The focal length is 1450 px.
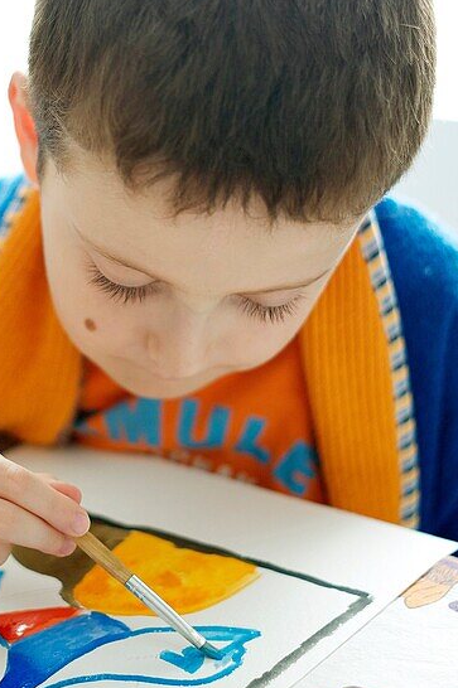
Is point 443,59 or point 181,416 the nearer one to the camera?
point 181,416

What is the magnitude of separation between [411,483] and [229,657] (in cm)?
29

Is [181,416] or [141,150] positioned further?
[181,416]

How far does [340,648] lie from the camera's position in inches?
26.2

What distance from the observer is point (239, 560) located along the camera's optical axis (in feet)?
2.45

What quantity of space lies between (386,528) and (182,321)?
17cm

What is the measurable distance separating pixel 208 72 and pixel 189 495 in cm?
27

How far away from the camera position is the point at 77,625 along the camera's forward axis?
2.25 feet

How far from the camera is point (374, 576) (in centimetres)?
73

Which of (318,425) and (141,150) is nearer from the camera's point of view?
(141,150)

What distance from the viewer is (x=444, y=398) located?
0.91m

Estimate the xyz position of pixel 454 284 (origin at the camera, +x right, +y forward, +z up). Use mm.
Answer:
(139, 905, 37)

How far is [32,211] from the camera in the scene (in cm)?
91

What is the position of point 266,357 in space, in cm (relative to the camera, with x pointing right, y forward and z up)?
(2, 81, -1)

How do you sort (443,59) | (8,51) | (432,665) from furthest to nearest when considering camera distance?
(8,51) > (443,59) > (432,665)

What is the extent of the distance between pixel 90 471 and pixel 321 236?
0.23 meters

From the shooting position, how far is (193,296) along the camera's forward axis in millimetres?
708

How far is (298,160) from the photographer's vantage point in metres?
0.67

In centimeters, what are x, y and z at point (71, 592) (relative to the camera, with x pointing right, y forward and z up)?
(-8, 72, -12)

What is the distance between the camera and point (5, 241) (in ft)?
2.98

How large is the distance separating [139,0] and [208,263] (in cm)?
13

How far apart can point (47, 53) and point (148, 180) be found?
4.0 inches

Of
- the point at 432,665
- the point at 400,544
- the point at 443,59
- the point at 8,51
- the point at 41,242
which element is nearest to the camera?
the point at 432,665
